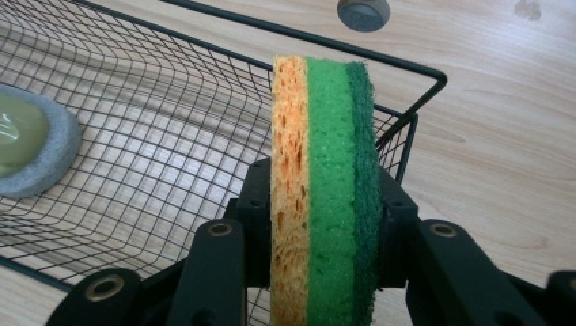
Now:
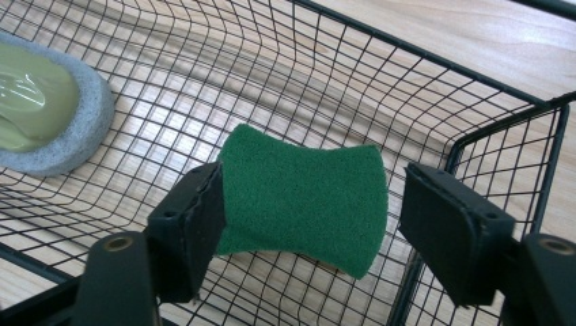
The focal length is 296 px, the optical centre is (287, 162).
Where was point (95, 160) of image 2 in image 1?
[64, 182]
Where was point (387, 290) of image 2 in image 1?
hidden
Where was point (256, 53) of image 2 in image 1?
[200, 85]
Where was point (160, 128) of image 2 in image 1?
[121, 152]
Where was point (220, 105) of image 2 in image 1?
[171, 130]
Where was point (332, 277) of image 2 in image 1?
hidden
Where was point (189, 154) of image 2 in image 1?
[144, 172]
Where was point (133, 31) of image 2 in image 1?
[99, 73]
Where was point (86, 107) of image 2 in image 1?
[54, 138]
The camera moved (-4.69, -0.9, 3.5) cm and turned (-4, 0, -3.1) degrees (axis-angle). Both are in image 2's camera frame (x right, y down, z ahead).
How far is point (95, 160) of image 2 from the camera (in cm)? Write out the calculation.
In image 1: (64, 182)
Lens distortion: small
Corrected for the turn = (64, 182) rotated by (4, 0, 3.1) degrees = (64, 149)
Disparity in x = 64 − 95 = -31 px
Pixels from centre = 64 − 287 = -223 px
Depth = (focal length × move right − pixels from centre × move ahead) / disparity = (296 × (-4.69) − (-223) × 3.5) / (-31) = (-1388.24 − (-780.5)) / (-31) = -607.74 / (-31) = 19.6 cm
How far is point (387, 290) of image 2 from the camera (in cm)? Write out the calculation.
In image 1: hidden, so can't triangulate
Estimated depth ≈ 18.1 cm
